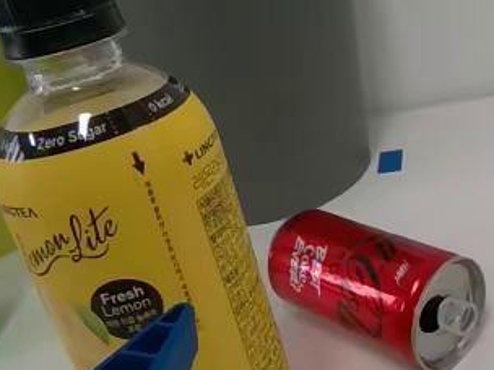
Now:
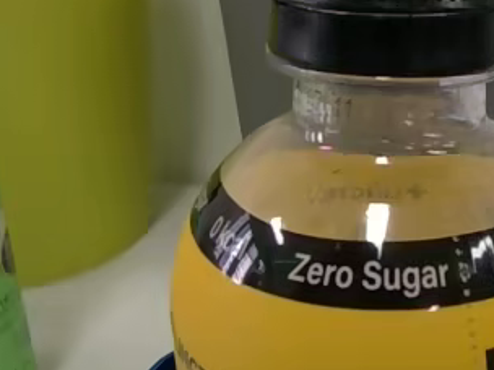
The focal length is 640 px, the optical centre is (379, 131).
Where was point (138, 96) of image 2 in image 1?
hidden
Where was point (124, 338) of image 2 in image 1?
hidden
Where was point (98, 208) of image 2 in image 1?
hidden
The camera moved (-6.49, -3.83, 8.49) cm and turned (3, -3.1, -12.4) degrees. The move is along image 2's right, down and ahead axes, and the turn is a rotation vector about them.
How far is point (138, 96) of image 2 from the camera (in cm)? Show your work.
Match in image 1: hidden, so can't triangulate
Depth ≈ 42.3 cm
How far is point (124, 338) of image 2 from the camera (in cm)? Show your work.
Match in image 1: hidden, so can't triangulate
Depth ≈ 34.7 cm
